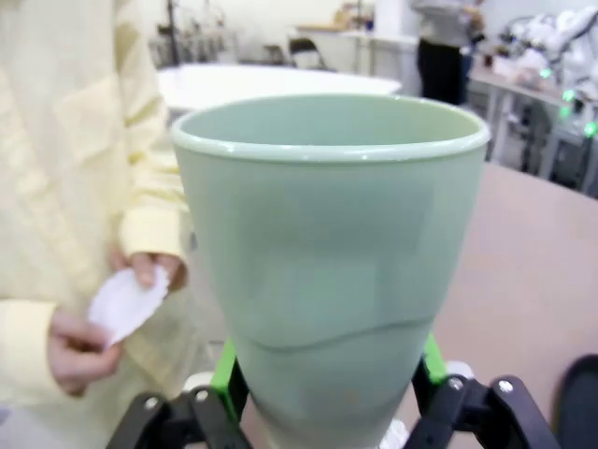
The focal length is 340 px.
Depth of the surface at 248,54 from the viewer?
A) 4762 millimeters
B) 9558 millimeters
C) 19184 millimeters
A) 4762 millimeters
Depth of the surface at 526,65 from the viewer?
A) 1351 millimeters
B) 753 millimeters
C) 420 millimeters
A) 1351 millimeters
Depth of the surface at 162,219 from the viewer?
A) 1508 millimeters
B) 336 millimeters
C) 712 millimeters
B) 336 millimeters
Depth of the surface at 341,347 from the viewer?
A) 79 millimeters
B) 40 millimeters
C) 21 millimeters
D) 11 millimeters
A) 79 millimeters
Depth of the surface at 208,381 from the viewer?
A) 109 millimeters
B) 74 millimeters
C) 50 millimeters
A) 109 millimeters
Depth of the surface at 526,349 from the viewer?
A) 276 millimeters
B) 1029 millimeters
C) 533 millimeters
A) 276 millimeters
